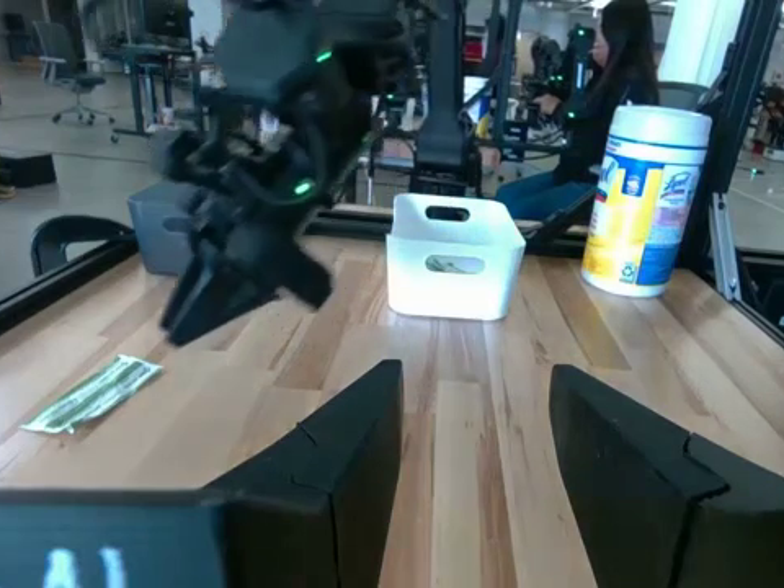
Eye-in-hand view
fingertip plane to the white bin at (453, 258) ... 40.2 centimeters
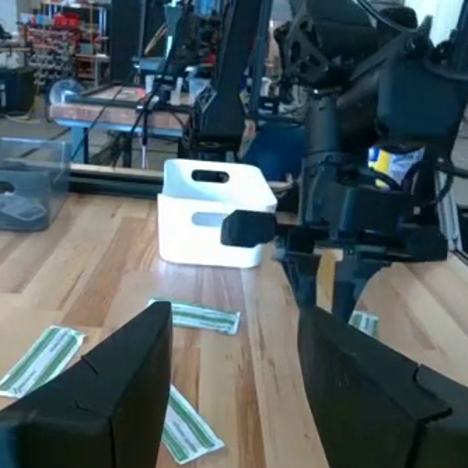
fingertip plane to the strip at (52, 351) ... 22.5 centimeters
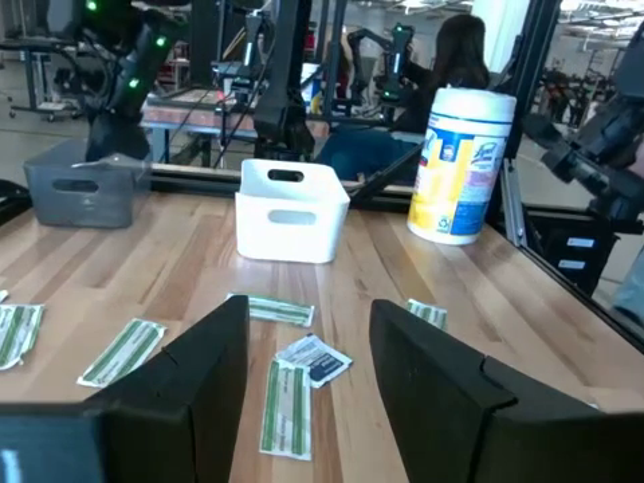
fingertip plane to the strip at (122, 357) ... 20.5 centimeters
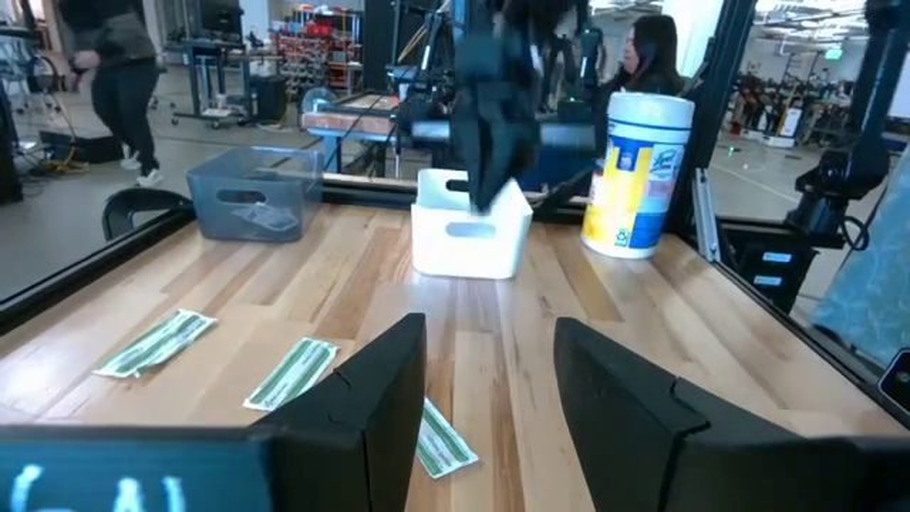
fingertip plane to the white bin at (469, 243) ... 40.1 centimeters
